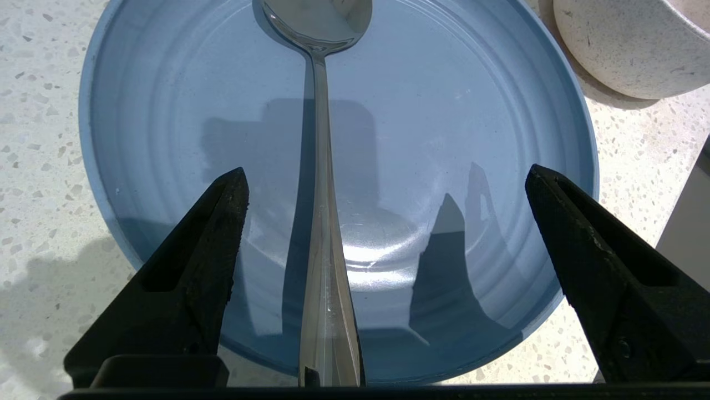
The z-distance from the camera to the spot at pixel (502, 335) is 0.127 metres.
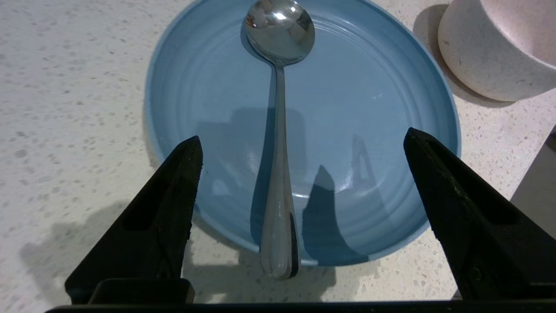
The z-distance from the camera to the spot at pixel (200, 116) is 0.179 metres.
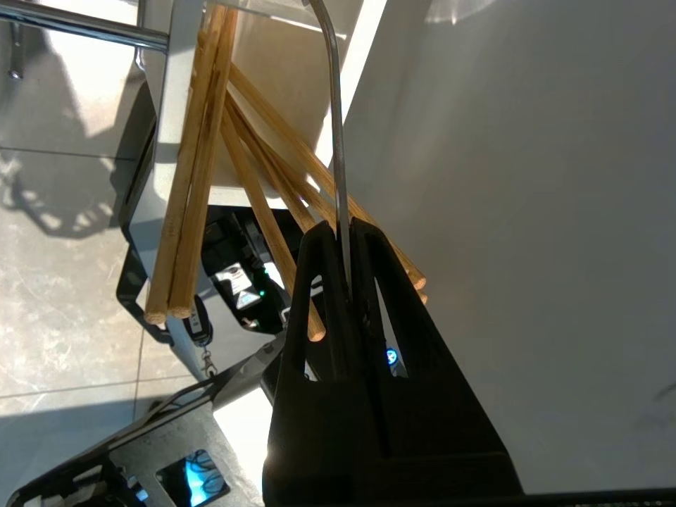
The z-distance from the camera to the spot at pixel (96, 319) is 0.872 metres.
